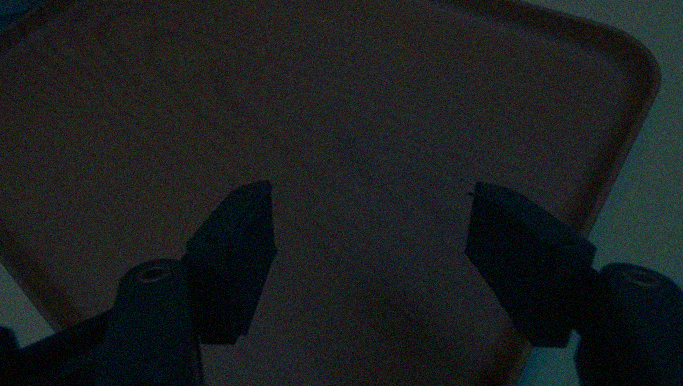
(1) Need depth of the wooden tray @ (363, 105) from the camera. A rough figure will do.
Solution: Depth: 19 cm.
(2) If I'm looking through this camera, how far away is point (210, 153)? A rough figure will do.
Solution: 19 cm or so.
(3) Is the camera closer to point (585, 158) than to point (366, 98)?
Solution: Yes
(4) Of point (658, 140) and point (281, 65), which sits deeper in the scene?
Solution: Point (281, 65) lies farther out.
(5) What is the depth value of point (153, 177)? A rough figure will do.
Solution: It's about 19 cm away.
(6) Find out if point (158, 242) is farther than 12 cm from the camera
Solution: Yes
